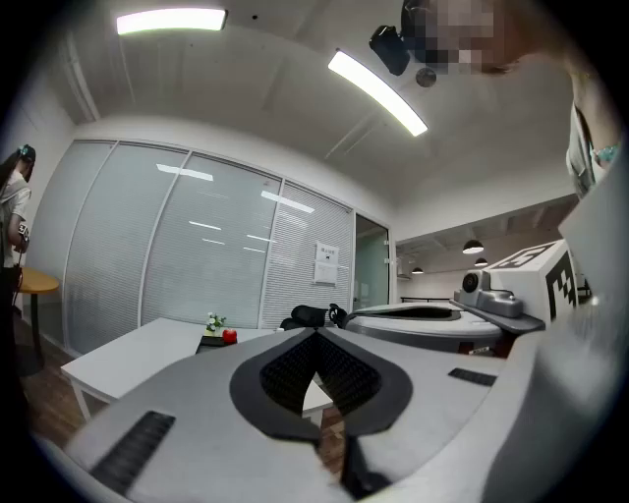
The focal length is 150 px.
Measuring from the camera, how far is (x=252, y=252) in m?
1.376

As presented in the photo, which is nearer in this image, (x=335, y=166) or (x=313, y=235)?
(x=313, y=235)

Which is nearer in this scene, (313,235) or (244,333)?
(244,333)

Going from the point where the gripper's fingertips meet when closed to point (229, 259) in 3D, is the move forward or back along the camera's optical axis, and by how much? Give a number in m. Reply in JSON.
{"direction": "forward", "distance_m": 1.152}

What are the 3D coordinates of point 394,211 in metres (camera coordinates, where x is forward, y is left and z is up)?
(2.727, -1.600, 0.824)

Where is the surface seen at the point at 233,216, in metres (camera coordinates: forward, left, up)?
(1.338, 0.805, 0.356)

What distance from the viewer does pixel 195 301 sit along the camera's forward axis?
1.050 m

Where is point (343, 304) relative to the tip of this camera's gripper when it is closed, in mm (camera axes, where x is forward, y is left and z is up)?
(1675, -348, -594)

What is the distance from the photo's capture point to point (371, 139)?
2083 mm

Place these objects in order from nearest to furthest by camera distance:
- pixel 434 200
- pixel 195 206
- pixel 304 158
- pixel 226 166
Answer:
1. pixel 195 206
2. pixel 226 166
3. pixel 304 158
4. pixel 434 200

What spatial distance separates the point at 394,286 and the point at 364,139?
8.462ft

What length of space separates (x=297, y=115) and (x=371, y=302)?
10.945 ft

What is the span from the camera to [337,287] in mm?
1788

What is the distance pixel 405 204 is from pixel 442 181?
2.661 ft

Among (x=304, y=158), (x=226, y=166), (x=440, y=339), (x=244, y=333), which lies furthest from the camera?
(x=304, y=158)

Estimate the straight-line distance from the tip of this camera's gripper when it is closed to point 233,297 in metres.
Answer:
1.387

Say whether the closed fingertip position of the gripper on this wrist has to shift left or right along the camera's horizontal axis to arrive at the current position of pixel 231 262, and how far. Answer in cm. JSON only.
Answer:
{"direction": "left", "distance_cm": 78.1}

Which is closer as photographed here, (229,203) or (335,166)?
(229,203)

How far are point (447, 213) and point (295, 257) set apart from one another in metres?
2.422

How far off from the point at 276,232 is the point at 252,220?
0.281m

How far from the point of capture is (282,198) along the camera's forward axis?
163.7cm

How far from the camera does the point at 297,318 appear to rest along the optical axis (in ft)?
3.978

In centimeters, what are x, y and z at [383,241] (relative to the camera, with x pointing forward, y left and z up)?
(259.1, -126.8, 21.0)

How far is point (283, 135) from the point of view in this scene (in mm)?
1780

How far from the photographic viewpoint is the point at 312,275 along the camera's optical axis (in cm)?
165.0

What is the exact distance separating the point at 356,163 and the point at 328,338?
296.4cm

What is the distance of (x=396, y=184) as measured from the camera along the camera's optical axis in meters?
2.768
